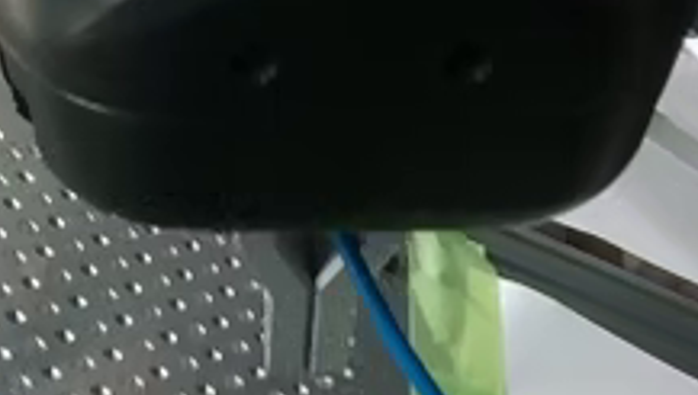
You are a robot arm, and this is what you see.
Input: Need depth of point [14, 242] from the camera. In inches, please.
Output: Around 15.3 in.
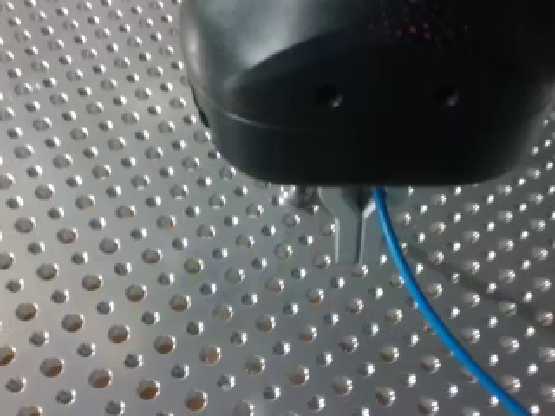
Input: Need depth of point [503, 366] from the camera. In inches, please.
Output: Around 9.7 in.
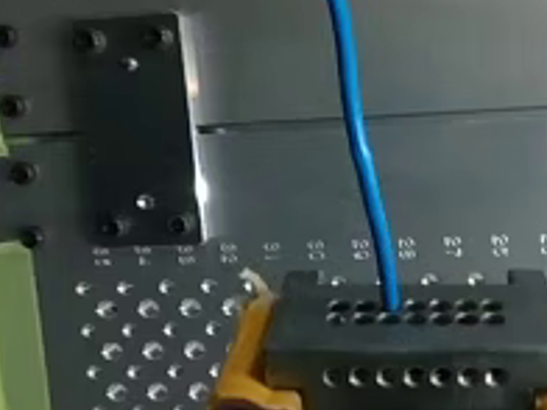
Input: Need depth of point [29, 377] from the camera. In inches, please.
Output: Around 16.5 in.
